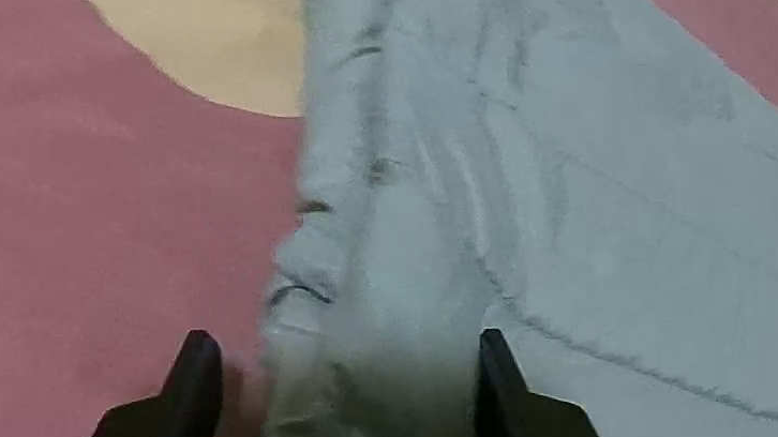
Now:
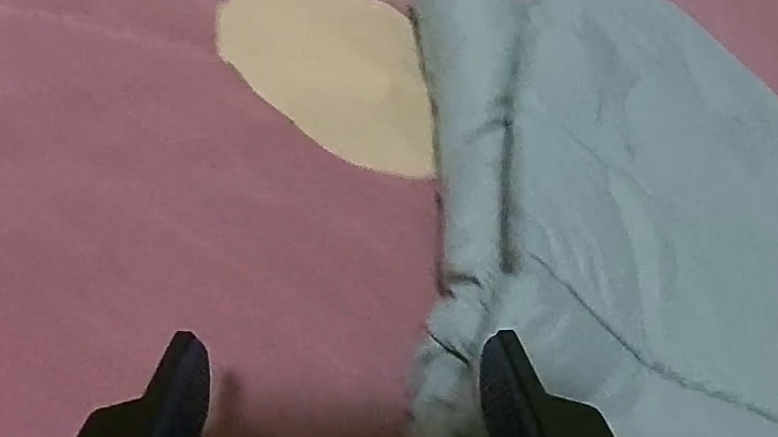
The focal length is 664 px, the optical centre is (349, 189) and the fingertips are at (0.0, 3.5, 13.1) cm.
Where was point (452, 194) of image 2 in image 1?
[311, 123]
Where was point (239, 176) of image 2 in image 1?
[83, 112]
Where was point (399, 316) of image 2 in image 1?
[247, 257]
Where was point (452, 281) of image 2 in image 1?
[303, 211]
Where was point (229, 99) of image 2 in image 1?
[85, 37]
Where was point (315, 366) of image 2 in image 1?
[145, 314]
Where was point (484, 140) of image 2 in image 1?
[350, 67]
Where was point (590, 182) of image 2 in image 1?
[468, 112]
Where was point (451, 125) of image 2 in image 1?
[318, 56]
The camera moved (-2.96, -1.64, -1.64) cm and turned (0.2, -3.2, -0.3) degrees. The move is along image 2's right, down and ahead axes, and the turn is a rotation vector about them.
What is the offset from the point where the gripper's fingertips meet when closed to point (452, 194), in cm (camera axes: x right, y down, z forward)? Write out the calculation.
In image 1: (311, 123)
Lens distortion: small
Without the rotation = (311, 123) rotated by (-0.2, 3.2, 0.3) degrees = (348, 125)
Parallax in x = 348 - 452 = -104 px
Pixels from centre = 348 - 349 = -1 px
Depth = (focal length · move right - pixels from centre · move ahead) / parallax = (664 · (-2.96) - (-1) · (-1.64)) / (-104) = (-1965.44 - 1.64) / (-104) = -1967.08 / (-104) = 18.9 cm
Right of the camera = (x - centre x) · depth / focal length = (452 - 349) · 18.9 / 664 = 2.9 cm
Down from the camera = (y - centre y) · depth / focal length = (194 - 189) · 18.9 / 664 = 0.1 cm
Offset = (right, down, depth) - fingertips = (2.9, 0.1, 18.9) - (0.0, 3.5, 13.1) = (2.9, -3.4, 5.8) cm
Is that point where the fingertips would close? no
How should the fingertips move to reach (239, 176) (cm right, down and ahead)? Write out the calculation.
In image 1: (83, 112)
Lens distortion: too large to triangulate
Depth by eye ≈ 18.5 cm
Right of the camera = (x - centre x) · depth / focal length = (239 - 349) · 18.5 / 664 = -3.1 cm
Down from the camera = (y - centre y) · depth / focal length = (176 - 189) · 18.5 / 664 = -0.4 cm
Offset = (right, down, depth) - fingertips = (-3.1, -0.4, 18.5) - (0.0, 3.5, 13.1) = (-3.1, -3.9, 5.4) cm
Is that point where the fingertips would close? no
